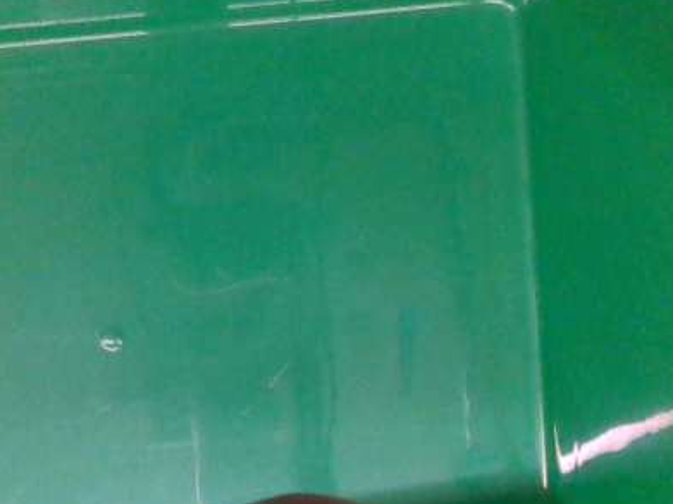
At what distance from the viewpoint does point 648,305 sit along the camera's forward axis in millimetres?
343

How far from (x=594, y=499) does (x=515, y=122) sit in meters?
0.148

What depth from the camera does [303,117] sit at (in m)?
0.403

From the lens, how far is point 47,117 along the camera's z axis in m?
0.394

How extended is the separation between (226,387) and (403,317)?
7.6cm

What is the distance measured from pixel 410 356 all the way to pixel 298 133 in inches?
3.89

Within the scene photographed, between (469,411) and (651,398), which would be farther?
(469,411)

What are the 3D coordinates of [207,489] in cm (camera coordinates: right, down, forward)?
(-5.2, 9.6, 41.7)

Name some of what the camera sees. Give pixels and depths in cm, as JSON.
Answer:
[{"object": "green bin", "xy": [646, 239], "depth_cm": 34.0}]

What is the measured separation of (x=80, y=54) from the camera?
392mm

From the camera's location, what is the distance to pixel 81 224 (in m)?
0.400

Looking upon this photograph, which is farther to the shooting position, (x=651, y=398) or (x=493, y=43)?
(x=493, y=43)

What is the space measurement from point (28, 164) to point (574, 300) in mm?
210

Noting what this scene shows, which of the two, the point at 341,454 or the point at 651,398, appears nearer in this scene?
the point at 651,398

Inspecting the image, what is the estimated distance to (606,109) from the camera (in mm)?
355

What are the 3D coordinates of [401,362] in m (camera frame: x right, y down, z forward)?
(0.026, 0.044, 0.419)

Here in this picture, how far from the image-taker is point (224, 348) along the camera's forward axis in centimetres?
41.1

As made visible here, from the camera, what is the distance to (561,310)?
0.404 meters
